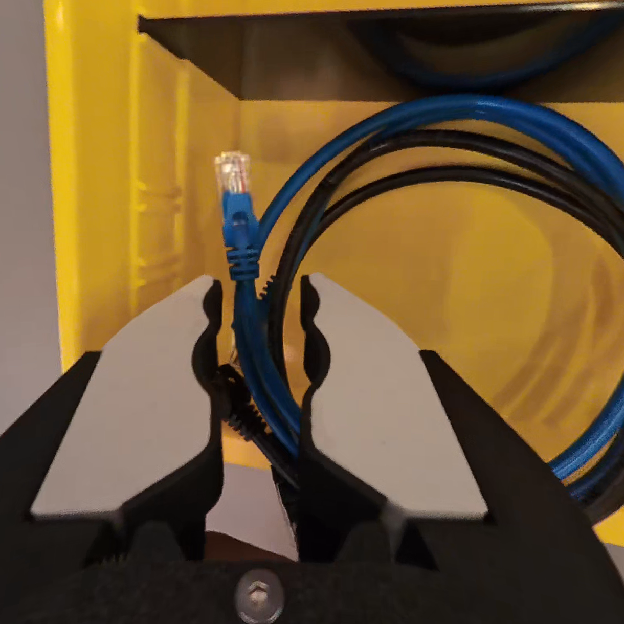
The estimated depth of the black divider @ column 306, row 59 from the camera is 5.4 inches.
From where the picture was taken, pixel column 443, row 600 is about 2.0 inches away.
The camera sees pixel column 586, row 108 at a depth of 6.6 inches.
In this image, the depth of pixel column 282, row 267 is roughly 6.2 inches.
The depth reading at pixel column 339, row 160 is 6.8 inches.
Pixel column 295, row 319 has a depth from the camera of 7.8 inches.
